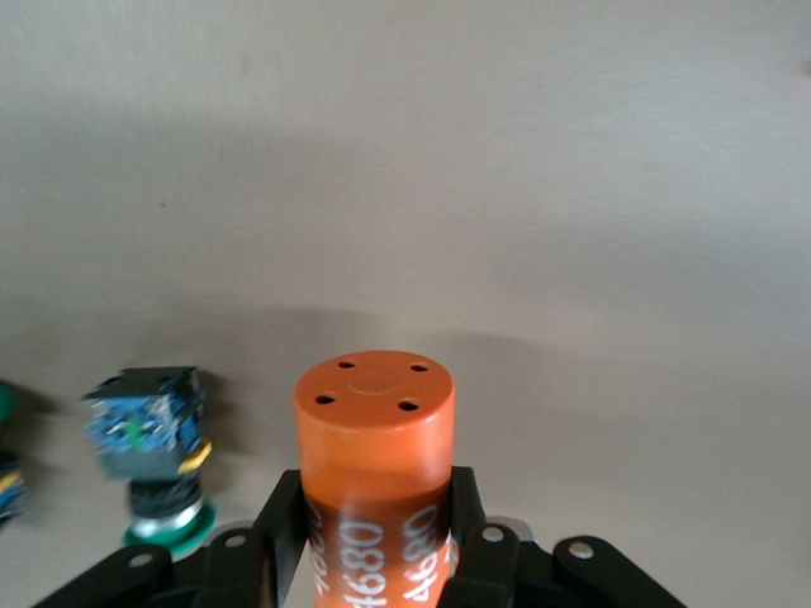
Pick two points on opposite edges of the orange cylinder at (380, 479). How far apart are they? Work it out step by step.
Physical size ≈ 4.0 cm
Edge pixels: (302, 481), (451, 478)
Size in the image = √((451 - 302)² + (481 - 478)²) = 149 px
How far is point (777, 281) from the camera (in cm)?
20.4
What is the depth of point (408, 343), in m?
0.214
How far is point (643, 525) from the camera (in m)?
0.246
